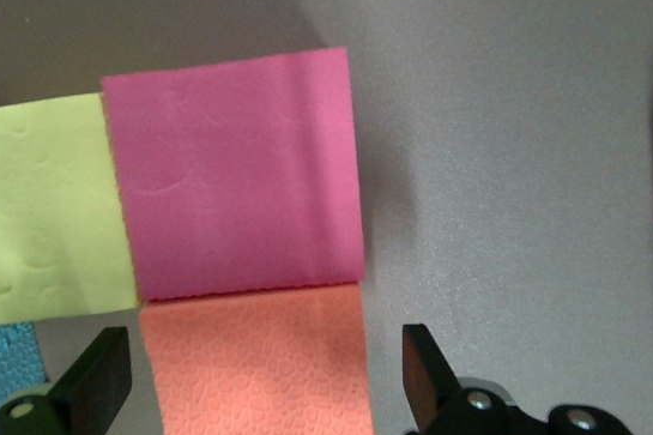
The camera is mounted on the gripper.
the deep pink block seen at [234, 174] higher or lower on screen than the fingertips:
Higher.
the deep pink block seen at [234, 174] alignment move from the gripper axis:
Left: 0.5 cm / up: 6.2 cm.
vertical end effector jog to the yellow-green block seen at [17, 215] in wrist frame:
Up: 5.1 cm.
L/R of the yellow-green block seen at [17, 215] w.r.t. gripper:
Left.
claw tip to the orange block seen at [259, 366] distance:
4.2 cm.
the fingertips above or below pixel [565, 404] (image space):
Above.
